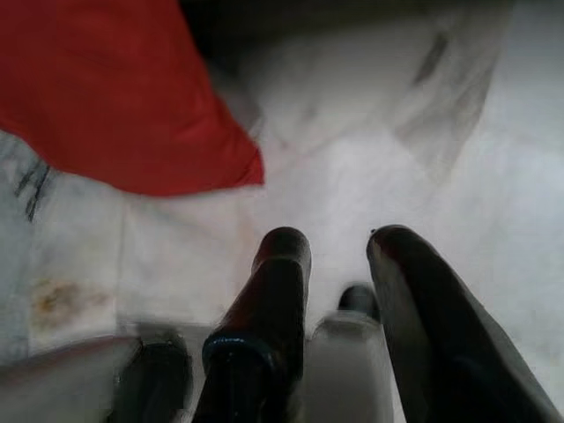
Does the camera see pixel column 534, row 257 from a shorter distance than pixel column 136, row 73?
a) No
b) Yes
a)
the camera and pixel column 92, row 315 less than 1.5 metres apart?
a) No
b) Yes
b)
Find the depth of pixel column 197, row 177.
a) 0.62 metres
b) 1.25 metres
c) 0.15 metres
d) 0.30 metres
a)
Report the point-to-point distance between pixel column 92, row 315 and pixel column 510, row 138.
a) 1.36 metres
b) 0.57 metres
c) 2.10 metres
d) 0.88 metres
d)
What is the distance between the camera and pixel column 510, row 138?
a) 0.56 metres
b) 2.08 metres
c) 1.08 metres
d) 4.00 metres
a)
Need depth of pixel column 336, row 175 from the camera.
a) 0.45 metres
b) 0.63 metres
b)
